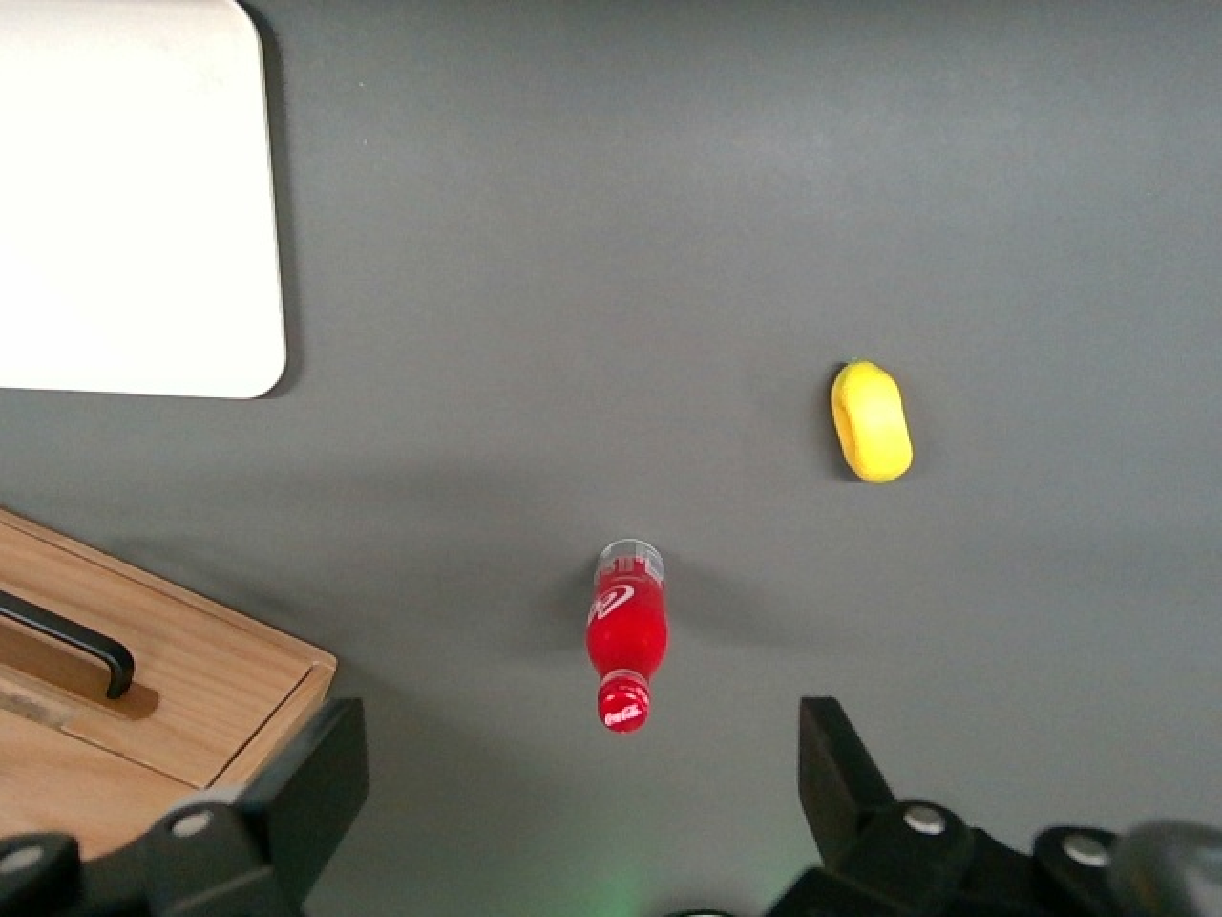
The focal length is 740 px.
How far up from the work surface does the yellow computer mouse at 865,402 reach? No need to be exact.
roughly 5 centimetres

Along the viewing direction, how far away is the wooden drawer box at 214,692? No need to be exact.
roughly 51 centimetres

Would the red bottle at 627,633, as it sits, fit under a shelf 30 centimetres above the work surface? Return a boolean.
true

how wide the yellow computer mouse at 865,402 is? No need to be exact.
roughly 5 centimetres

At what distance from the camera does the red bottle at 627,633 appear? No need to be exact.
roughly 44 centimetres

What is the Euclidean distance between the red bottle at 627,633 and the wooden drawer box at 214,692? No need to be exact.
roughly 30 centimetres

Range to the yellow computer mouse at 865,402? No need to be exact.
roughly 49 centimetres

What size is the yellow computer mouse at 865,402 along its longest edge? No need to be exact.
roughly 8 centimetres

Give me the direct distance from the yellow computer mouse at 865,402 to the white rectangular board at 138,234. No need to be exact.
roughly 52 centimetres

